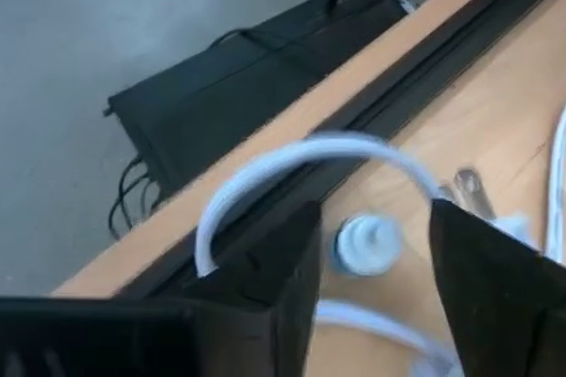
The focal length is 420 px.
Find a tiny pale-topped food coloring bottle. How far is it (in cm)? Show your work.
Pixel: (367, 244)
Opposite edges: (333, 244), (400, 244)
Size in pixels = 400 - 333 = 67 px
Physical size ≈ 2.5 cm
Depth = focal length * physical size / size in pixels = 420 * 2.5 / 67 = 15.7 cm
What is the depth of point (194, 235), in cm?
13.8
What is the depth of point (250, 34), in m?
0.577
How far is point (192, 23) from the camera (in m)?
1.093
